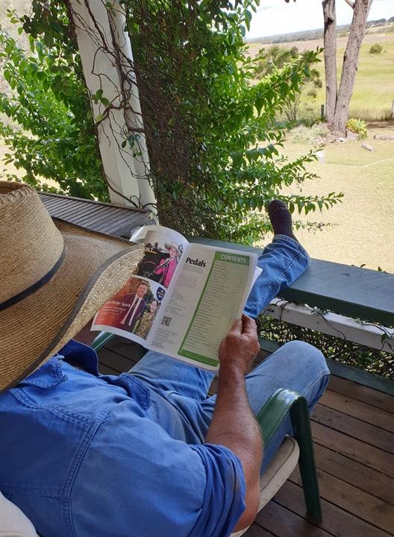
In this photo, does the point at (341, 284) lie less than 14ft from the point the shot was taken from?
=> Yes
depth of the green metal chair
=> 4.9ft.
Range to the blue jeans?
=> 5.4ft or so.
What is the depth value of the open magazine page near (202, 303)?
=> Close to 5.4ft.
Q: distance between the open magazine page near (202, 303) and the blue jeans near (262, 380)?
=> I get 0.7ft.
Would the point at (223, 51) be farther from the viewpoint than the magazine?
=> Yes
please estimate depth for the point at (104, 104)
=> It's 7.6ft away.
